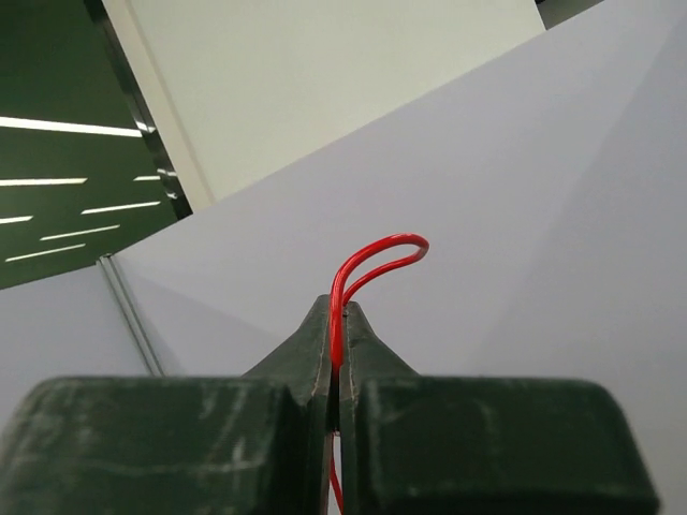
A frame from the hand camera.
Calculate the distance from the spot at pixel column 500, row 38 to the spot at pixel column 225, row 67.
A) 1.1 ft
B) 1.8 ft
C) 3.0 ft
D) 0.7 ft
-> C
How much is the distance from the spot at pixel column 62, row 105 to the spot at pixel column 126, row 173?
A) 1.8 ft
B) 0.9 ft
-> A
Which is nearer in depth, the spot at pixel column 62, row 105 or the spot at pixel column 71, row 265?
A) the spot at pixel column 71, row 265
B) the spot at pixel column 62, row 105
-> B
closer one? the spot at pixel column 126, row 173 / the spot at pixel column 500, row 38
A) the spot at pixel column 126, row 173
B) the spot at pixel column 500, row 38
-> B
Which is at a greater distance from the camera, the spot at pixel column 393, row 344 or the spot at pixel column 225, row 67?
A) the spot at pixel column 225, row 67
B) the spot at pixel column 393, row 344
-> A
Give me the range from the camera to the spot at pixel column 483, row 270.
A) 2.3 ft
B) 9.1 ft
C) 4.6 ft
-> A
How far do you reckon the spot at pixel column 483, row 270 is from the spot at pixel column 71, row 265?
A) 5.9 ft
B) 11.2 ft
-> B
